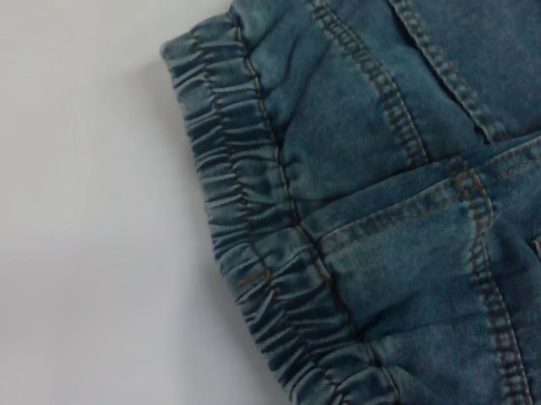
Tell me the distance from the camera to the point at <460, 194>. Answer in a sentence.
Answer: The estimated depth of the point at <460, 194> from the camera is 0.250 metres.
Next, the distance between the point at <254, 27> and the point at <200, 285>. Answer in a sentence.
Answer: The straight-line distance between the point at <254, 27> and the point at <200, 285> is 0.143 metres.
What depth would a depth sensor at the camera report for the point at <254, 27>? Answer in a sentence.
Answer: The distance from the camera to the point at <254, 27> comes out to 0.284 metres.
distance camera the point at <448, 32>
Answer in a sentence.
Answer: The depth of the point at <448, 32> is 0.297 metres.
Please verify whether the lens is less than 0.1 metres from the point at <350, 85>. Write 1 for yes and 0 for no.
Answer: 0
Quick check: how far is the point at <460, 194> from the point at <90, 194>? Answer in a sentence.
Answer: The real-world distance between the point at <460, 194> and the point at <90, 194> is approximately 0.189 metres.
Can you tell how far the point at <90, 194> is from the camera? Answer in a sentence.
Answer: The point at <90, 194> sits 0.275 metres from the camera.
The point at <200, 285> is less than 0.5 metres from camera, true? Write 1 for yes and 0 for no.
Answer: 1
